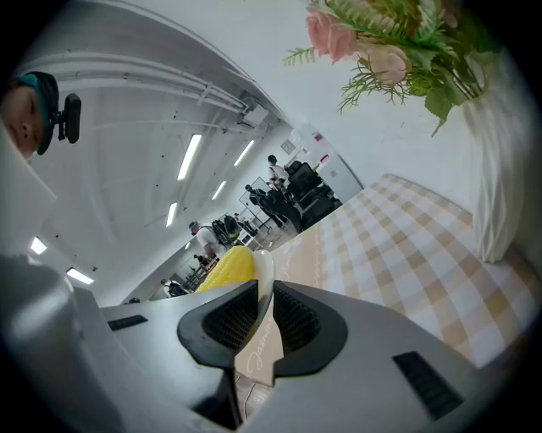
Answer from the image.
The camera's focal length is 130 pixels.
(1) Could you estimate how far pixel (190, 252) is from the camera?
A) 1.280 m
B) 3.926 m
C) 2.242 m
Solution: B
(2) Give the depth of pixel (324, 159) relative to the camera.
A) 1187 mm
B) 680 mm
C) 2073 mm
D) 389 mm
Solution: A
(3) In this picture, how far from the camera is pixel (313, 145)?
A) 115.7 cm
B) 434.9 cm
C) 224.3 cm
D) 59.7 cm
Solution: A
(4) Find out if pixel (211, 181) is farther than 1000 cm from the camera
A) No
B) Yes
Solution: A
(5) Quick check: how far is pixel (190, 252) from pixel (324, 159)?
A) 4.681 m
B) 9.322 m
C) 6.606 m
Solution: A
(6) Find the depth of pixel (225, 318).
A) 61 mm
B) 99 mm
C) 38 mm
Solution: A
